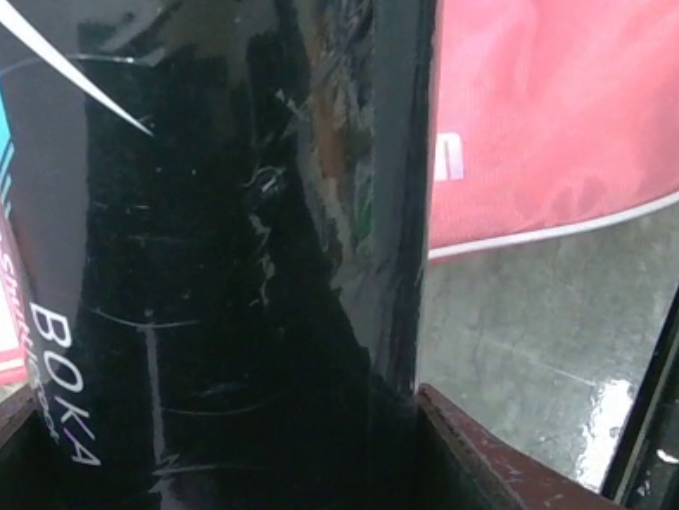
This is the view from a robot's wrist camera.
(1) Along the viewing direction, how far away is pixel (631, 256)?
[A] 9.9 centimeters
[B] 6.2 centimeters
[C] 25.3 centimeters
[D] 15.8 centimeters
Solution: [C]
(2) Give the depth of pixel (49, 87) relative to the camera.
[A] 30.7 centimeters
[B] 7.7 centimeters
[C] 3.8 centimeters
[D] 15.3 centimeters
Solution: [B]
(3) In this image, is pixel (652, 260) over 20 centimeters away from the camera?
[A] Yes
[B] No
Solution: [A]
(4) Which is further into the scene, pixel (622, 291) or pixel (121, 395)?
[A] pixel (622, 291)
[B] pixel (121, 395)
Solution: [A]
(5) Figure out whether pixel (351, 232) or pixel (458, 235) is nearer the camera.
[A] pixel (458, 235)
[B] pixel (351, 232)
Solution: [B]
